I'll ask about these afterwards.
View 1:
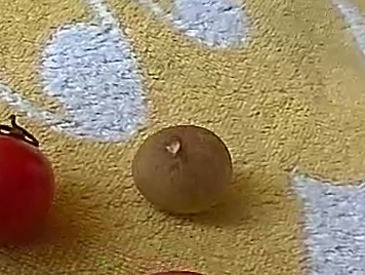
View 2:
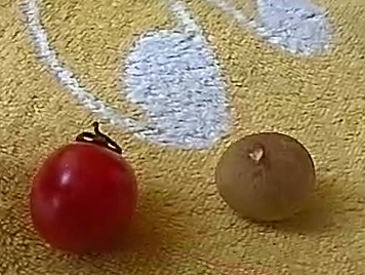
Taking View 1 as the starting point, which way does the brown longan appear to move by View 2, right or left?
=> right
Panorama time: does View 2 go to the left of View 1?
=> yes
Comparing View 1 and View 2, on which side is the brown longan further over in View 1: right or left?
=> left
